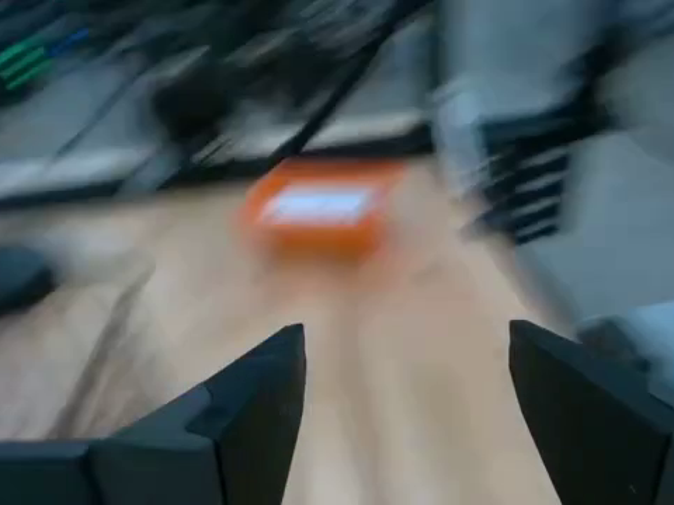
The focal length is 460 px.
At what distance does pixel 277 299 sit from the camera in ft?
1.47

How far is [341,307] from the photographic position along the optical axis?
0.43 meters

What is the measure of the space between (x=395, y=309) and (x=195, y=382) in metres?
0.18

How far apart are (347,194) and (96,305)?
0.944 feet

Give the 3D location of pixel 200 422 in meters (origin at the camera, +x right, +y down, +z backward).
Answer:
(-0.018, 0.023, -0.062)

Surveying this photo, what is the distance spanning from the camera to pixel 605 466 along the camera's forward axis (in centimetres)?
6.7

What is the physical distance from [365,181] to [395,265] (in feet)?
0.40

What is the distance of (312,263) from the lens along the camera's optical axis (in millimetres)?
490

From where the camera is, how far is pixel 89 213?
2.069ft

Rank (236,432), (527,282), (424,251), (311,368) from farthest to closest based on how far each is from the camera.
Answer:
(424,251), (527,282), (311,368), (236,432)

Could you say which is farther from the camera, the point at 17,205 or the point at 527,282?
the point at 17,205

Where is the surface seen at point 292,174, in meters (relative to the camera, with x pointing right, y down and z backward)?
(-0.054, -0.096, -0.569)

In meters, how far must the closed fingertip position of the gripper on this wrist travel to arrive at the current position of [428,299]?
0.32

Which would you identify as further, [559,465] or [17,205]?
[17,205]

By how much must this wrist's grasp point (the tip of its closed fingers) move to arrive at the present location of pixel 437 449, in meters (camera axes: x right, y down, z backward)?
(0.053, 0.115, -0.198)

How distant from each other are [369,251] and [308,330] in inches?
4.91

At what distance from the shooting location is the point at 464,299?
41.7 centimetres

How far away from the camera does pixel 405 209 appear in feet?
1.81

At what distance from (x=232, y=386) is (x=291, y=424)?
23 mm

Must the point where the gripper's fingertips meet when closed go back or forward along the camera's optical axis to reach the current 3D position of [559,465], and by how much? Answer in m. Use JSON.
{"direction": "back", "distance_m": 0.028}

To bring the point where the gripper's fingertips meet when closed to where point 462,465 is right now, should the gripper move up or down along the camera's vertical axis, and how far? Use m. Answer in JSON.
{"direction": "down", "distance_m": 0.121}

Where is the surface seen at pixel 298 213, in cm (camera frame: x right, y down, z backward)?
(-4.1, -4.1, -49.5)

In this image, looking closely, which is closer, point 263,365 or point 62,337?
point 263,365

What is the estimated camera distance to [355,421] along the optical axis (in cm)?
33.2

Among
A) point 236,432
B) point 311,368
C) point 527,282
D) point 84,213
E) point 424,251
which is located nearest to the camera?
point 236,432

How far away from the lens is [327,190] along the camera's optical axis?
530 millimetres

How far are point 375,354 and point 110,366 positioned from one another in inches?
9.18
